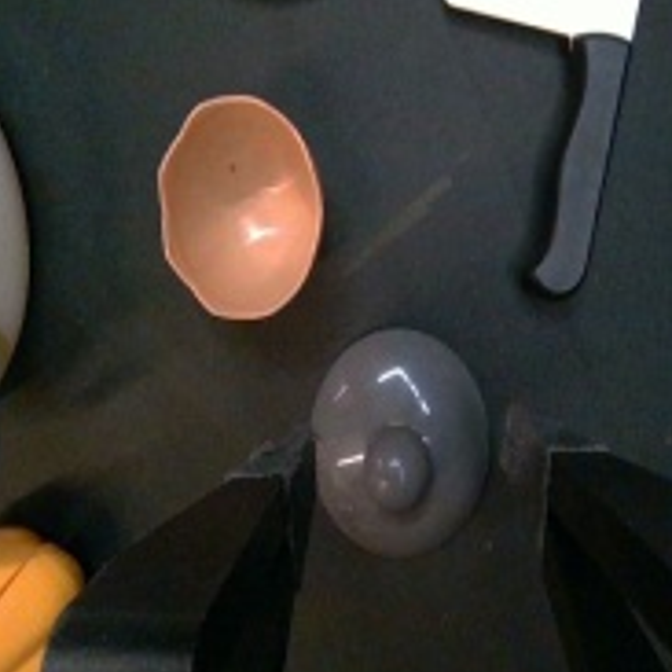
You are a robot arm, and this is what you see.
Along the optical axis, what's the offset from the knife at pixel (593,152) to the spot at (60,416) in cm? No need to be exact. 4 centimetres, approximately.
Camera distance of the spot at (159,431) in cm? No need to be exact. The depth is 19 centimetres.
how far is the spot at (53,405) from the knife at pixel (593,152) in real life
Give it in cm. No need to be exact. Around 17 centimetres, point to point.
What is the distance between the camera and the spot at (600,5) in cm? No need to be exact. It's about 15 centimetres away.
